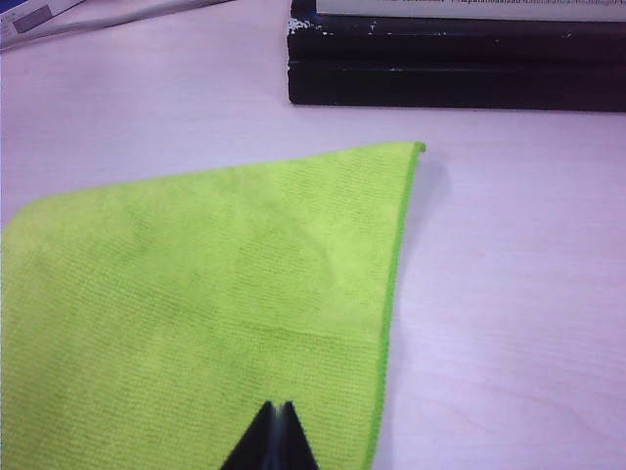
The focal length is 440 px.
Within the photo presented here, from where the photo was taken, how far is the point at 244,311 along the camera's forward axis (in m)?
0.206

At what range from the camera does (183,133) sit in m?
0.306

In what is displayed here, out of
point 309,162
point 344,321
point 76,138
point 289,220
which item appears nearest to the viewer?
point 344,321

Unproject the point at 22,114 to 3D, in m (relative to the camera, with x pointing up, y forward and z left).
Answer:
(0.087, 0.325, 0.215)

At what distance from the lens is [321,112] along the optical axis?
32.0 cm

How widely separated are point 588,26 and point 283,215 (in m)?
0.239

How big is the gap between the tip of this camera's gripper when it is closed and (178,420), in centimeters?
9.9

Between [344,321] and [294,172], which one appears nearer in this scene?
[344,321]

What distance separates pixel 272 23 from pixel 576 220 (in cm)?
30.7

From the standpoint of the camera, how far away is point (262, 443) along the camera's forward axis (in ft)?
0.267

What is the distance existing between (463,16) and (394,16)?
4.6cm

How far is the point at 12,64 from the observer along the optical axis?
1.219ft

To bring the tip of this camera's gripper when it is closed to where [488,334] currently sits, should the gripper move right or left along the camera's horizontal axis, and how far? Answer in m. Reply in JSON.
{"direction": "right", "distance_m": 0.087}

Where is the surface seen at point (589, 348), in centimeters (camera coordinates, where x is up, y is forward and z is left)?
(-5.1, 20.0, -12.1)

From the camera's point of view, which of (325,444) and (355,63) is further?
(355,63)

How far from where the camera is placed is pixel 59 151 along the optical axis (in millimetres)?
296

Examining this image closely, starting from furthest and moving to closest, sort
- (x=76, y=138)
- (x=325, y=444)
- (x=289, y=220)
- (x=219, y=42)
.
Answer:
(x=219, y=42) → (x=76, y=138) → (x=289, y=220) → (x=325, y=444)

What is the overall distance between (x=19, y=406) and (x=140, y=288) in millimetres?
63

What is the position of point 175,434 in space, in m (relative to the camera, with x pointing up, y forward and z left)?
(-0.077, 0.173, 0.055)

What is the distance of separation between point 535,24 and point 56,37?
39.5 cm

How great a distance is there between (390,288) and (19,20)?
41.7 cm

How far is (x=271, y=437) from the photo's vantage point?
0.084m

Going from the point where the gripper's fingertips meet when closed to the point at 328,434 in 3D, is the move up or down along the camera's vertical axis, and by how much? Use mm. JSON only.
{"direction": "down", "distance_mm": 41}

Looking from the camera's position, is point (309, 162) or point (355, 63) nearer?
point (309, 162)

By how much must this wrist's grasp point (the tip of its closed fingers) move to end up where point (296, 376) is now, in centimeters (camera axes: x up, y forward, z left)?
(-2.3, 9.3, 0.0)

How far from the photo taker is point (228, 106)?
326 mm

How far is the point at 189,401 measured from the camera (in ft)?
0.593
